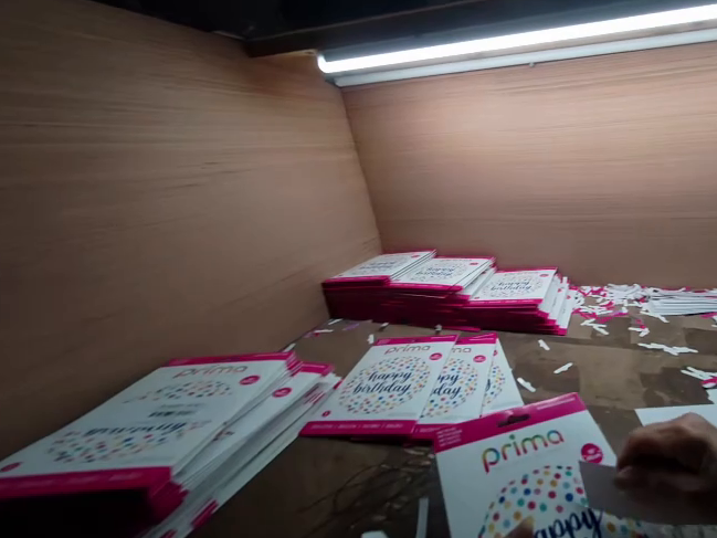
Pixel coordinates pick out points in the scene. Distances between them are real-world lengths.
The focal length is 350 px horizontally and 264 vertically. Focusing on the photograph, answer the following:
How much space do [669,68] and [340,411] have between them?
791 mm

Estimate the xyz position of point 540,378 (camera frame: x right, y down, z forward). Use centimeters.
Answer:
(23.0, 19.9, 44.0)

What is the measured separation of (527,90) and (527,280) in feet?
1.487

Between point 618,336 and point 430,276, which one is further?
point 430,276

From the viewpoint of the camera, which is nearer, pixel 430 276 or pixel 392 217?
pixel 430 276

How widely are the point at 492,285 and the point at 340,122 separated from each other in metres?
0.510

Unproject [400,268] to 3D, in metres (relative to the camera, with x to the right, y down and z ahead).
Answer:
(0.077, 0.000, 0.715)

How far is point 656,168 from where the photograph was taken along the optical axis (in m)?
0.446

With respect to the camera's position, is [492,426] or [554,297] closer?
[492,426]

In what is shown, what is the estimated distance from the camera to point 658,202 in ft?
1.566

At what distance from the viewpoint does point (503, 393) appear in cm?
43.3

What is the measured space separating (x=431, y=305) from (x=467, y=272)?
0.101m

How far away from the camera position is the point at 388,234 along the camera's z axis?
860mm

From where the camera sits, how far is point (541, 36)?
0.392 meters

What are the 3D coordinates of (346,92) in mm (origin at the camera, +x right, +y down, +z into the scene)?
(-32, -454, 695)

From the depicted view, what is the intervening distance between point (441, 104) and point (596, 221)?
1.356 feet

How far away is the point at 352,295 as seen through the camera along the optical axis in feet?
2.369

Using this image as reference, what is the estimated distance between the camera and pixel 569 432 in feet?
0.929

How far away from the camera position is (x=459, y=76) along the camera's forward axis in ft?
1.783

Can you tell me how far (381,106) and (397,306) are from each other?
1.632 feet

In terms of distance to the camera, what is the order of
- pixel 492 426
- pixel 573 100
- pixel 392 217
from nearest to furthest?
pixel 492 426 < pixel 573 100 < pixel 392 217

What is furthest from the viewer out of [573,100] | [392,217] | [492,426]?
[392,217]

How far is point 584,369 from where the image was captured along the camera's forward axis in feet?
1.401
